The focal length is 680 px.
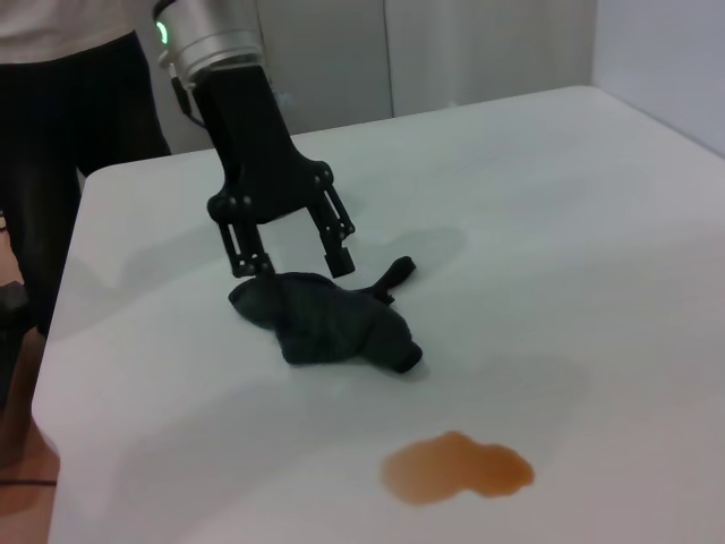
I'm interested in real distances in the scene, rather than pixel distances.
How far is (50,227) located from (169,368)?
0.97m

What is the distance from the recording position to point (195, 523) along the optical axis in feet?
1.17

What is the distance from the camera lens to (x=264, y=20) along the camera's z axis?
1634 mm

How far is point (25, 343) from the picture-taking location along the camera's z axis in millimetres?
1761

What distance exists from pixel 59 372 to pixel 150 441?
105 millimetres

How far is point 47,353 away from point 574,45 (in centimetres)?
94.5

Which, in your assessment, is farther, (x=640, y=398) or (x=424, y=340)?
(x=424, y=340)

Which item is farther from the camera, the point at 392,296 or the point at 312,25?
the point at 312,25

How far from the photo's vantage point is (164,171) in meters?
0.72

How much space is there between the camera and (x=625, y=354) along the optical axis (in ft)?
1.40

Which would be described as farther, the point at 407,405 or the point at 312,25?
the point at 312,25

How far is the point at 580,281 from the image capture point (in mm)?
490

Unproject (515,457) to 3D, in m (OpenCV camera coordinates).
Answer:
(0.078, 0.098, 0.368)

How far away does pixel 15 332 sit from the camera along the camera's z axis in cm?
174.2

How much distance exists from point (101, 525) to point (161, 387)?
4.04 inches

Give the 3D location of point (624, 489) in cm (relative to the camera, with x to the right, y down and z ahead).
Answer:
(12.7, 10.7, 34.6)

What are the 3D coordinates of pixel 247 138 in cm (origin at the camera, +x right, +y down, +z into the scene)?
(-7.0, -7.7, 39.1)

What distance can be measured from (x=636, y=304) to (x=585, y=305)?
3.3cm

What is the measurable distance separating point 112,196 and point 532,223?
408 mm

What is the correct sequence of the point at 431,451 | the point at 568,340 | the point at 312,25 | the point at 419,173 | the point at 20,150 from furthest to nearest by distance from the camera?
1. the point at 312,25
2. the point at 20,150
3. the point at 419,173
4. the point at 568,340
5. the point at 431,451

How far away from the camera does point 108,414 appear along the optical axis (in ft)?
1.41

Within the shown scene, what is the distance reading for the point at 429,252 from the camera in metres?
0.54

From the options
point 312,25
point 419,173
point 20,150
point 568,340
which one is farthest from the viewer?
point 312,25
